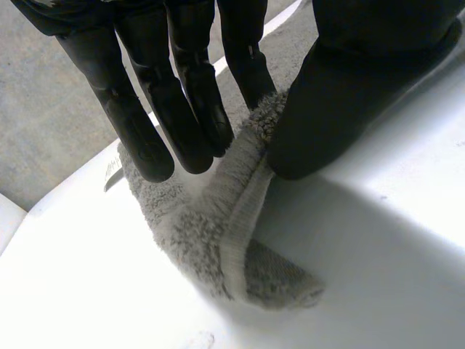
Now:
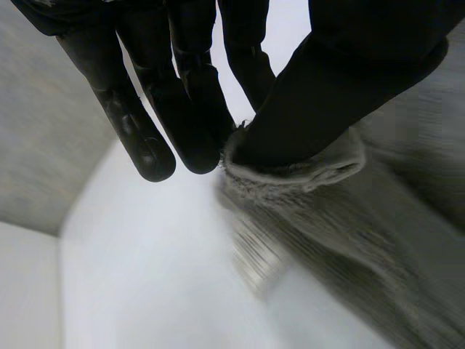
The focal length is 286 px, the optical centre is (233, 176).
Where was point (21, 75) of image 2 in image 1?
[52, 86]
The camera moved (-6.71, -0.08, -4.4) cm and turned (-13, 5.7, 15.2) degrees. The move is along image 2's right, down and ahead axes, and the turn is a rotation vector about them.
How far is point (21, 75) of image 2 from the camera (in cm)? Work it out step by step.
In image 1: (52, 86)
Lens distortion: small
Corrected for the turn = (52, 86) rotated by (13, -5.7, -15.2) degrees = (-40, 64)
Shift in x = -40 − 21 = -61 px
Pixels from centre = -40 − 233 = -273 px
Depth = (focal length × move right − pixels from centre × move ahead) / shift = (286 × (-6.71) − (-273) × (-4.4)) / (-61) = (-1919.06 − 1201.2) / (-61) = -3120.26 / (-61) = 51.2 cm
